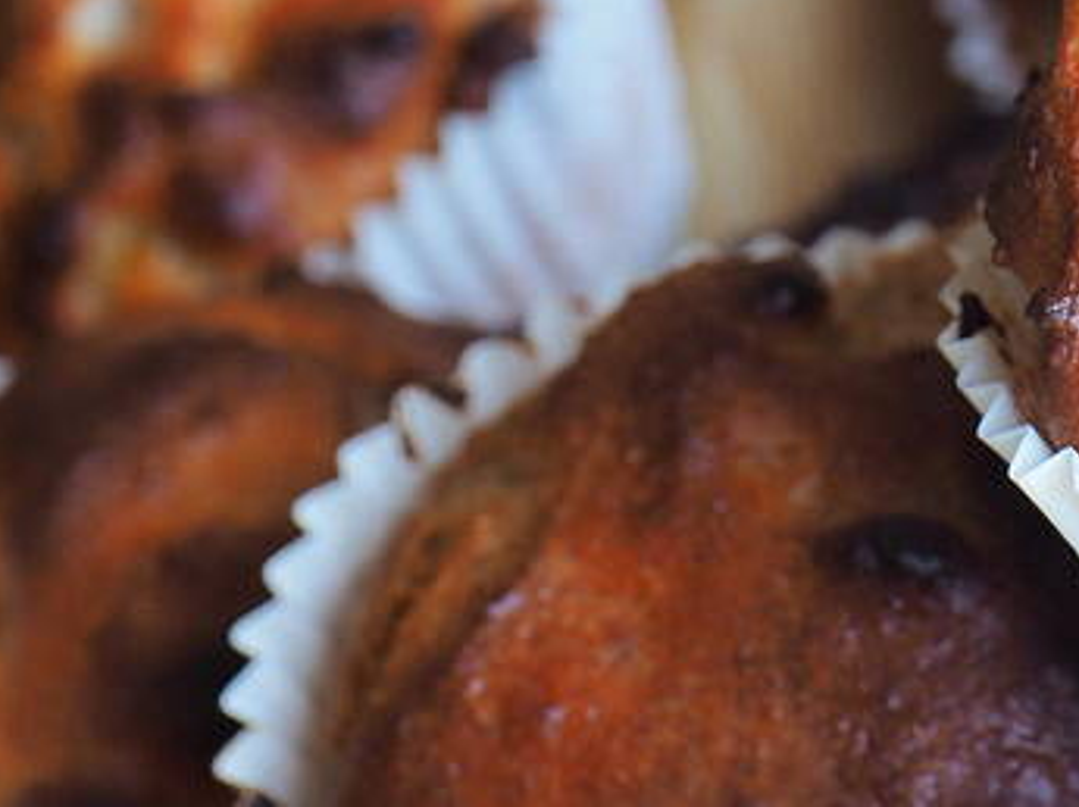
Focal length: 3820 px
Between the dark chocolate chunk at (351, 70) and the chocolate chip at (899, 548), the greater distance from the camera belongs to the dark chocolate chunk.
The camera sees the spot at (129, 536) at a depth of twenty-five centimetres.
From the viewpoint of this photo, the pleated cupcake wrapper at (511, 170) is thirty centimetres away.
